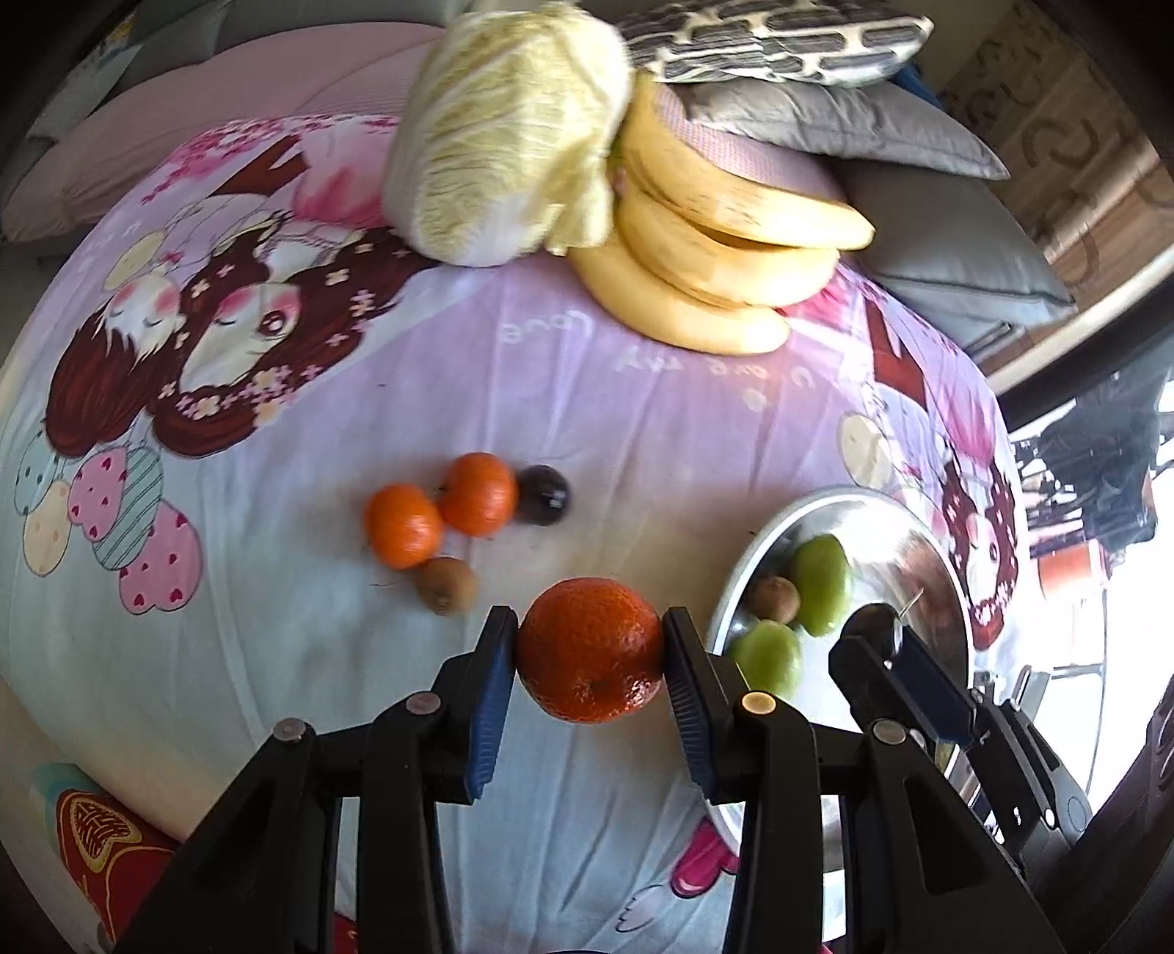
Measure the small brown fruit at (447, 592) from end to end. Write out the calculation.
True span ~ 2.5 cm
Opposite edges: (441, 556), (451, 615)
Span in the image = sqrt((451 - 441)**2 + (615 - 556)**2) = 60 px
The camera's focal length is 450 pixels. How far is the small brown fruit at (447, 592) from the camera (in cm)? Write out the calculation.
Distance = focal length * true span / span in the image = 450 * 2.5 / 60 = 18.8 cm
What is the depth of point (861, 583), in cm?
25.0
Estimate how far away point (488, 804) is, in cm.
16.6
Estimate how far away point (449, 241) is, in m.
0.208
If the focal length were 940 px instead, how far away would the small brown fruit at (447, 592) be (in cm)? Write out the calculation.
Distance = focal length * true span / span in the image = 940 * 2.5 / 60 = 39.2 cm
